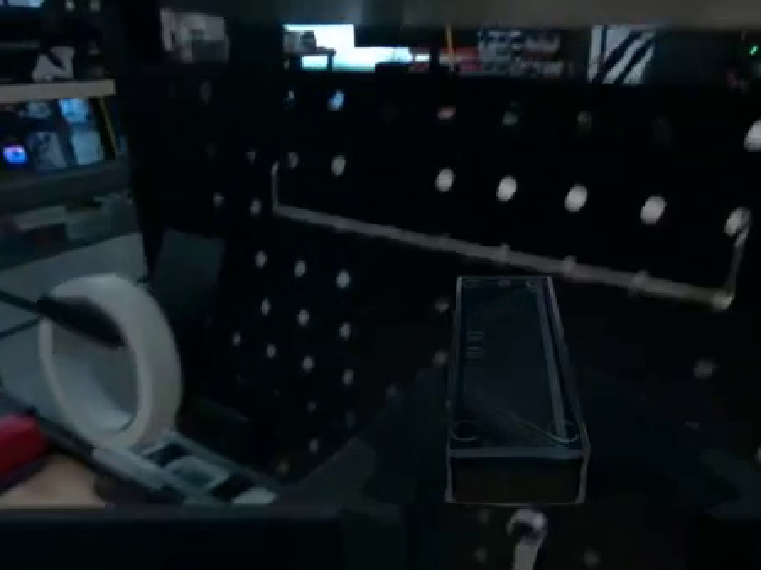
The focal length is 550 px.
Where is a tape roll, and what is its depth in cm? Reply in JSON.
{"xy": [97, 375], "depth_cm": 33.2}
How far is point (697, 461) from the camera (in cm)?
6.6
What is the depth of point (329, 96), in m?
0.28
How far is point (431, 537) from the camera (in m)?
0.08
